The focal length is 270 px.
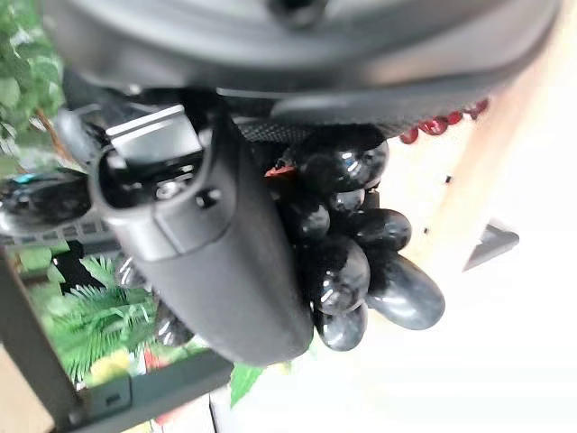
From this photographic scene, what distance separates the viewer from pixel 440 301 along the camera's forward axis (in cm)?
8.8

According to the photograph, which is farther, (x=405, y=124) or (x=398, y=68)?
(x=405, y=124)

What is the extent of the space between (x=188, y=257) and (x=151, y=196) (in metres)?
0.014

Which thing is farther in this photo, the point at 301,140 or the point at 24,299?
the point at 24,299

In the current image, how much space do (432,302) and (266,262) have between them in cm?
5.7

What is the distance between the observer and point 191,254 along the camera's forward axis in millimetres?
52

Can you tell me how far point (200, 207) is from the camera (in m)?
0.049

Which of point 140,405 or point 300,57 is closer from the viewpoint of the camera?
point 300,57

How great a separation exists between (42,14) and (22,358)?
0.515 ft

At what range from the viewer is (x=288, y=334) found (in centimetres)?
7.9

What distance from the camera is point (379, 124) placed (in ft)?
0.228

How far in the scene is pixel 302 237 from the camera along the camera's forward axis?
0.267 ft

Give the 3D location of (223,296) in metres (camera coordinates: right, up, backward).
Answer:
(-0.014, -0.016, -0.061)

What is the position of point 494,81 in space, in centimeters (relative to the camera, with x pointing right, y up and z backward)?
(4.1, 2.8, -5.4)

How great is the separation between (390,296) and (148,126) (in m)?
0.080

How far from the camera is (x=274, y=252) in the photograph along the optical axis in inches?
2.62

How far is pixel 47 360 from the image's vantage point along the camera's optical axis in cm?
14.2
